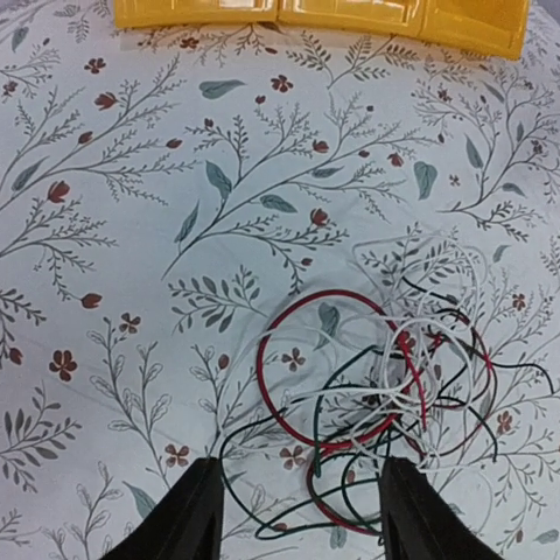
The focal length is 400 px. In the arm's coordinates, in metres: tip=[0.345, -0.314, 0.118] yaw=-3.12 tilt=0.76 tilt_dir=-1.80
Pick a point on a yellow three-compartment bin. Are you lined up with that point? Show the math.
Yellow three-compartment bin: pixel (482, 26)
Going straight down, the gripper lands at: (251, 431)
Gap right in the image ≈ 0.184 m
Gap up in the image ≈ 0.321 m
Image right, in the arm's axes = (cos(yaw), sin(yaw)) = (cos(-3.12), sin(-3.12)) = (-1.000, -0.022)
Image up, in the arm's axes = (-sin(yaw), cos(yaw)) = (0.022, -1.000)
Move = gap right × image right + gap up × image up = 0.184 × (-1.000, -0.022) + 0.321 × (0.022, -1.000) = (-0.177, -0.325) m
Target = tip + move = (0.345, -0.314) + (-0.177, -0.325) = (0.168, -0.639) m
Distance to move = √((-0.177)² + (-0.325)²) = 0.370 m
Lined up (within 0.02 m)? 0.370 ≥ 0.02, so no
